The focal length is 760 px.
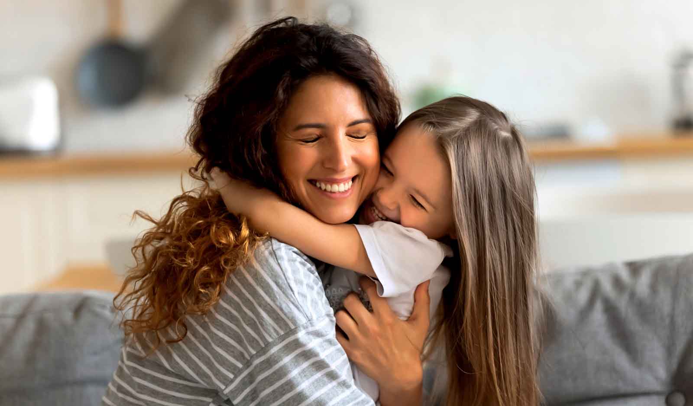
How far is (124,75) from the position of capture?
4188 millimetres

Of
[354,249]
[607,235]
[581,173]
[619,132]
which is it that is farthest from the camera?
[619,132]

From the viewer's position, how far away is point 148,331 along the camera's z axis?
1221mm

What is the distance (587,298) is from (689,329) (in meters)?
0.19

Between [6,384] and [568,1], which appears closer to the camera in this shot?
[6,384]

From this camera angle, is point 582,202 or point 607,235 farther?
point 582,202

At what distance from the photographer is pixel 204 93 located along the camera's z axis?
54.6 inches

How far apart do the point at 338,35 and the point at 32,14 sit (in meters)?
3.42

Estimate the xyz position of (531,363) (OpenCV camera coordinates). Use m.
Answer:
(0.33, 0.29, 1.37)

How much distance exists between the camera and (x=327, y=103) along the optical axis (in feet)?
4.11

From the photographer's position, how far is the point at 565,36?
4.07m

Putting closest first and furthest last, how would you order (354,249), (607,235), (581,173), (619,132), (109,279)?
(354,249) < (607,235) < (109,279) < (581,173) < (619,132)

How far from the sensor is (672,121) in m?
3.94

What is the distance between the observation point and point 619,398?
4.60 ft

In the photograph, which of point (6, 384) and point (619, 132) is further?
point (619, 132)

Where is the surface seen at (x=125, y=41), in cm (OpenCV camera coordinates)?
(-121, -88, 417)

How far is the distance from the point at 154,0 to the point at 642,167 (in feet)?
8.68

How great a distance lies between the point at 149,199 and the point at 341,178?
254 centimetres

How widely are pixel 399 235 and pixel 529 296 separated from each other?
10.4 inches

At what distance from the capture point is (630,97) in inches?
161

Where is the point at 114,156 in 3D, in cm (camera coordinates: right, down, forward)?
(-112, -22, 369)

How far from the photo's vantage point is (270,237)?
4.01 ft

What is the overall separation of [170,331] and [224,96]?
388mm
